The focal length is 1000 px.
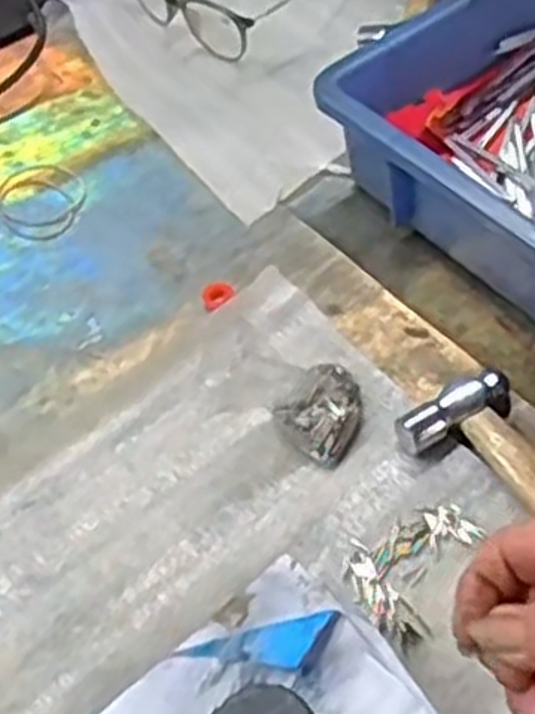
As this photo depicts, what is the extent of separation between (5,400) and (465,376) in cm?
23.7

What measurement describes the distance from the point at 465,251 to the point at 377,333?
67mm

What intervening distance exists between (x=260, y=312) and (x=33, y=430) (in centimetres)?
12.9

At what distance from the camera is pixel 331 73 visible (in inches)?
21.26

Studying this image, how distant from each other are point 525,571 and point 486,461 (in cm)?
12.6

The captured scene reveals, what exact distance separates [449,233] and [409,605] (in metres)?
0.21

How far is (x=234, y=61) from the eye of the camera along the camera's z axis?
0.67 meters

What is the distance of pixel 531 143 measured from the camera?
22.77 inches

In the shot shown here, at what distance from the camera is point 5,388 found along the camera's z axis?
1.748 ft

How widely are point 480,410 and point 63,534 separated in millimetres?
202

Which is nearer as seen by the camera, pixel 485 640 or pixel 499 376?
pixel 485 640

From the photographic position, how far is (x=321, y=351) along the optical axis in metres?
0.53

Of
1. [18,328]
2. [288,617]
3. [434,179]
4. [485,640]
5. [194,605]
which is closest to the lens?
[485,640]

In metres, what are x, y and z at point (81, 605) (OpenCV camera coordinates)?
(-0.079, 0.106, 0.444)

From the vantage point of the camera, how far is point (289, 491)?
0.48 meters

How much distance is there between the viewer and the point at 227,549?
461 mm

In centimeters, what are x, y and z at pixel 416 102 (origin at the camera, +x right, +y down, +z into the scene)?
(9.0, -15.4, 59.0)

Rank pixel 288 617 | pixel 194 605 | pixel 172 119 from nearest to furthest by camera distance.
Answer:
pixel 288 617
pixel 194 605
pixel 172 119

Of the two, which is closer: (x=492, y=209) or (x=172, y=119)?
(x=492, y=209)

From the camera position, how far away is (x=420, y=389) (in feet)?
1.66

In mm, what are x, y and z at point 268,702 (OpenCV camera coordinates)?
(1, 122, 364)

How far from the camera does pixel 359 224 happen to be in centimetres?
57.7
